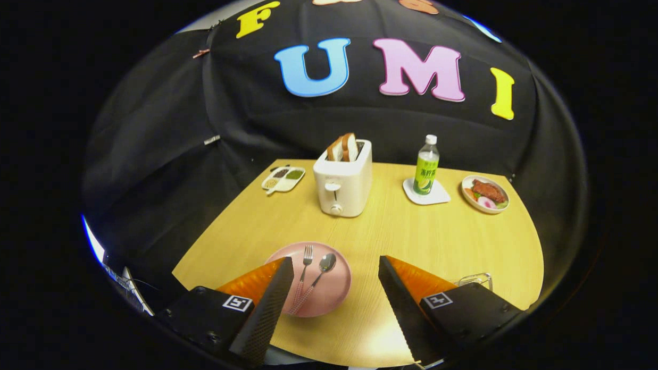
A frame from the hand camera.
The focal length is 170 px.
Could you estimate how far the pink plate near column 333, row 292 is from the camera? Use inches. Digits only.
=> 11.3
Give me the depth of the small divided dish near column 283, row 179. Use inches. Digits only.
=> 28.1
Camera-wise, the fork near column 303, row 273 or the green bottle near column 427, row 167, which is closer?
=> fork
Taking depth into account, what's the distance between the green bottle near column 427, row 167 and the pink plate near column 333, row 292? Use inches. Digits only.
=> 16.9
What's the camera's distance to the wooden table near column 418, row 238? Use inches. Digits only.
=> 14.6
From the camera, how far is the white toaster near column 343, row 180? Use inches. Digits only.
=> 16.0
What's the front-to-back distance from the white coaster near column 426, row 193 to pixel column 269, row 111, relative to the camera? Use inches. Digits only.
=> 10.2
